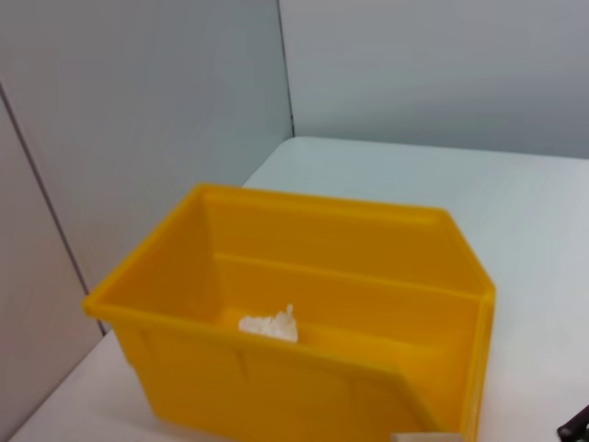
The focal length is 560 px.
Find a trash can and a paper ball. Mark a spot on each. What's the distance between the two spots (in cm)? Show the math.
Trash can: at (304, 295), depth ≈ 43.3 cm
Paper ball: at (271, 324), depth ≈ 39.8 cm
Difference across the image ≈ 2.9 cm
Depth difference = 43.3 − 39.8 = 3.5 cm
Straight-line distance = √(difference across the image² + depth difference²) = √(2.9² + 3.5²) = 4.5 cm
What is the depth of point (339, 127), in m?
0.76
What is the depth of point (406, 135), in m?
0.76
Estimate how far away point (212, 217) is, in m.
0.42
